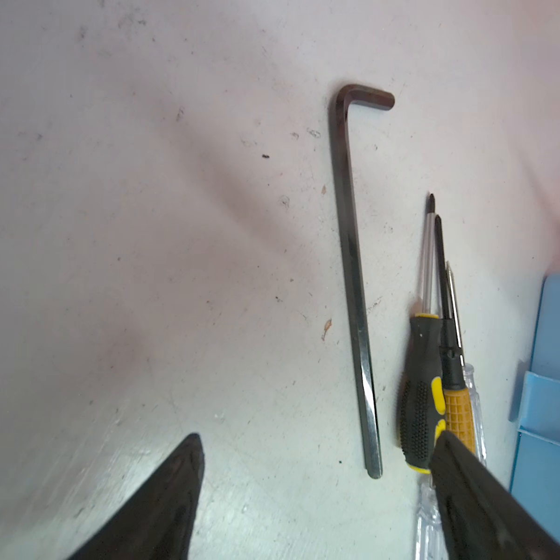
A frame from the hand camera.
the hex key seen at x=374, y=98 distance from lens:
17 centimetres
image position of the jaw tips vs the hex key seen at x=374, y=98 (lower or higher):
lower
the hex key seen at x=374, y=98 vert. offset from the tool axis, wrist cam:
up 9 centimetres
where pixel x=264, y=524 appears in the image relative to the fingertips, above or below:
below
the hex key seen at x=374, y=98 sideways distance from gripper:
right 3 centimetres
